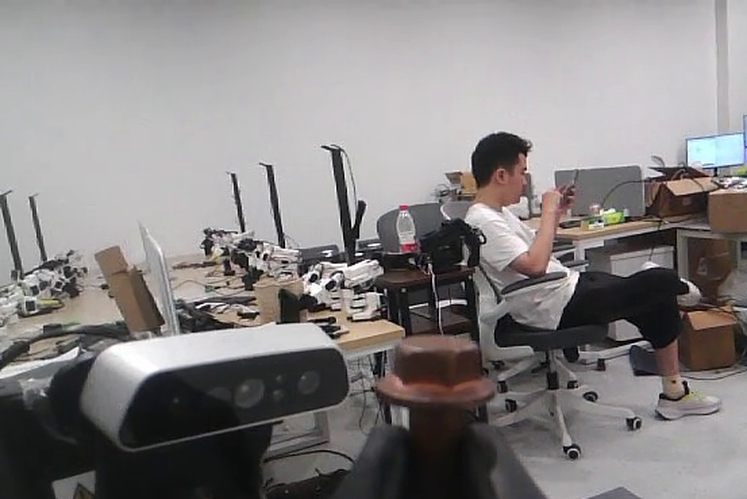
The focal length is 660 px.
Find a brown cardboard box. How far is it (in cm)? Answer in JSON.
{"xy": [707, 344], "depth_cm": 330.6}
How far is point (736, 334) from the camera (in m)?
3.42
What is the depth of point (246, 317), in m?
2.22
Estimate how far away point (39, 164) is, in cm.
394.3
